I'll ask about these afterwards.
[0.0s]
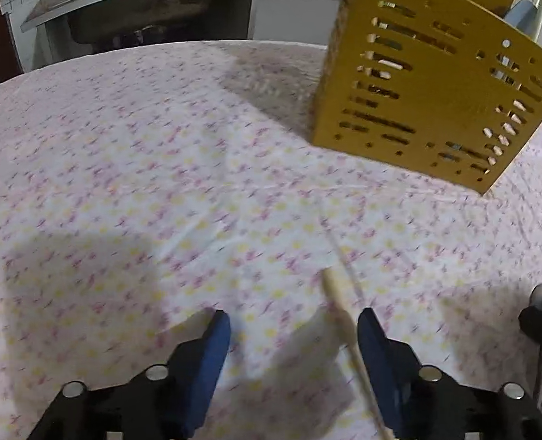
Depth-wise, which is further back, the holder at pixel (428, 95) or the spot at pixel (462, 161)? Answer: The spot at pixel (462, 161) is further away.
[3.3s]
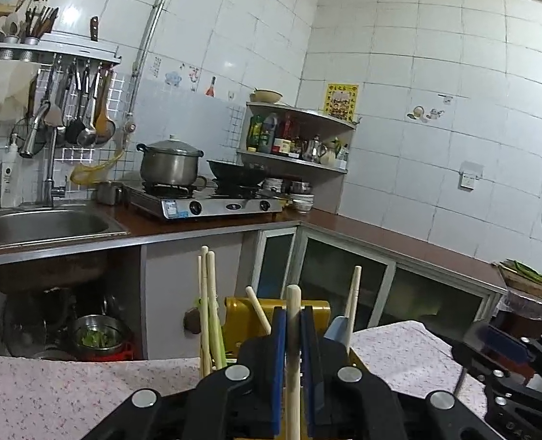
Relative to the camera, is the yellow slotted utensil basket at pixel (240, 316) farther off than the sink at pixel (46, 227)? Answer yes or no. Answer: No
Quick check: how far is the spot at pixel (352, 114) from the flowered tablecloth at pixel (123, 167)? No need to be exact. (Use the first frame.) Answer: The distance is about 146 mm.
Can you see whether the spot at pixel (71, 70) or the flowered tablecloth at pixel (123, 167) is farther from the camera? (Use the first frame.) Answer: Farther: the spot at pixel (71, 70)
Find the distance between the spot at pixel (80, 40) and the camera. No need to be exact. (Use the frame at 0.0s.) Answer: It's about 596 mm away.
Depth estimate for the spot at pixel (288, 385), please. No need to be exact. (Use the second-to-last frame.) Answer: The spot at pixel (288, 385) sits about 113 mm away.
